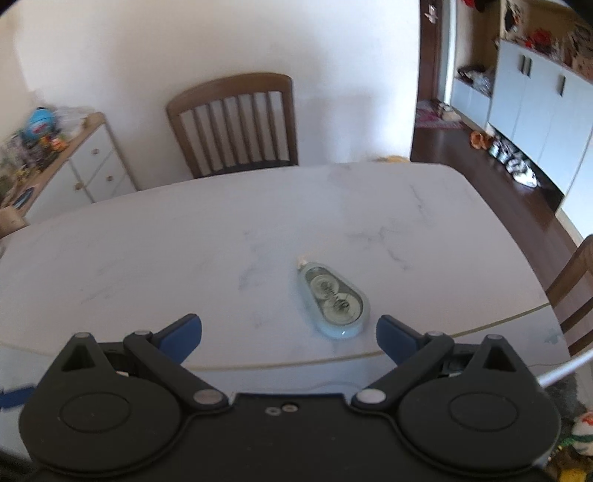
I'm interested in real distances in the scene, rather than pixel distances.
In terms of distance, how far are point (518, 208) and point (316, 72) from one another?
60.00 inches

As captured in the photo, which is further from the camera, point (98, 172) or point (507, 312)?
point (98, 172)

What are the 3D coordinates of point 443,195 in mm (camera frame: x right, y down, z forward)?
(213, -80, 338)

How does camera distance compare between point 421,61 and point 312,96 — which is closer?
point 312,96

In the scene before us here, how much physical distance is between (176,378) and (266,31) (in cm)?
104.0

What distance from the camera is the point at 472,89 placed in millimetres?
1756

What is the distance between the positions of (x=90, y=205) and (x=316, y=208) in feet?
1.447

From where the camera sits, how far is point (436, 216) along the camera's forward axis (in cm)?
31.5

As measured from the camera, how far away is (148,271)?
0.311m

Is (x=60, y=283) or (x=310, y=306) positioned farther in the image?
(x=60, y=283)

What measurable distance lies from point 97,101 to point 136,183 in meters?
0.453

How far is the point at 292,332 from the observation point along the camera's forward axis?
24.4 cm

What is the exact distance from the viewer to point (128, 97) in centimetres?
82.5

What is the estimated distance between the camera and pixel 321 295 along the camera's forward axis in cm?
24.8

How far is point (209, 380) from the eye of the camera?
221mm

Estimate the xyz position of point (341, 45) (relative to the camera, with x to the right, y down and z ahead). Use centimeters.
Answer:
(18.2, -75.1, 77.9)

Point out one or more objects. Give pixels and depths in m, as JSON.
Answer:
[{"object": "pale blue correction tape dispenser", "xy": [333, 303], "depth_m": 0.242}, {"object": "white sideboard", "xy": [74, 167], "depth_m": 0.700}, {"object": "white table", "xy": [222, 237], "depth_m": 0.332}]

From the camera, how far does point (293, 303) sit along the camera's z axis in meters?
0.264
